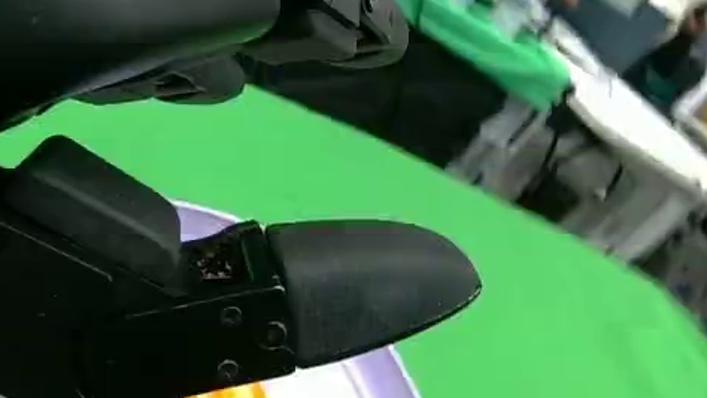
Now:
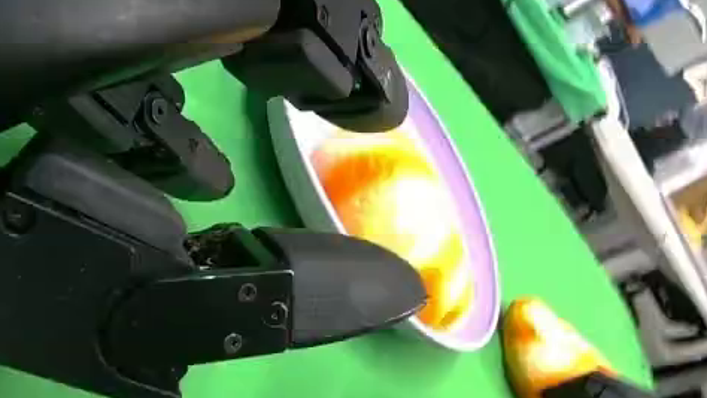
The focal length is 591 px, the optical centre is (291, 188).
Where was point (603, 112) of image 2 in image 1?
[572, 87]
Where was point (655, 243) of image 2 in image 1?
[691, 195]
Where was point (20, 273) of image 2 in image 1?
on the gripper
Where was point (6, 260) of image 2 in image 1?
on the gripper
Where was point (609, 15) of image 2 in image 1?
out of view
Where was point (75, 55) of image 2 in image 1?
on the gripper
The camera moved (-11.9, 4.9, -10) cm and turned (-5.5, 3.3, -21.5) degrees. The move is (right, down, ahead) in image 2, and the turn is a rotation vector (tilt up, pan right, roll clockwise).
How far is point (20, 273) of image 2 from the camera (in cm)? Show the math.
In image 1: it moves with the camera, so can't triangulate
Estimated depth ≈ 7.8 cm
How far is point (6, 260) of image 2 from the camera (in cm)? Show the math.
In image 1: it moves with the camera, so can't triangulate
Estimated depth ≈ 7.7 cm
